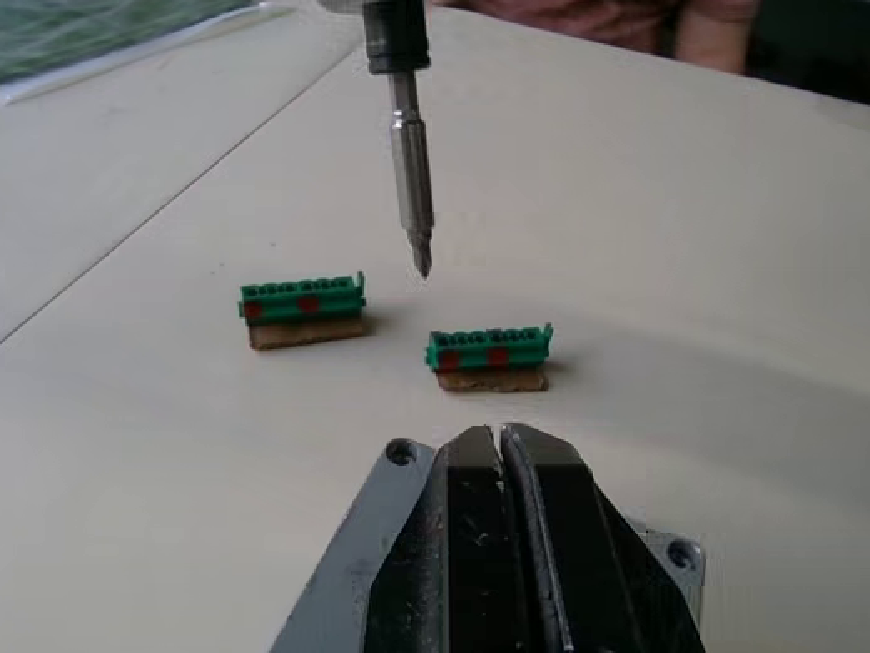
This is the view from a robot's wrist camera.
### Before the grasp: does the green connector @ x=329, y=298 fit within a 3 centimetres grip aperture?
yes

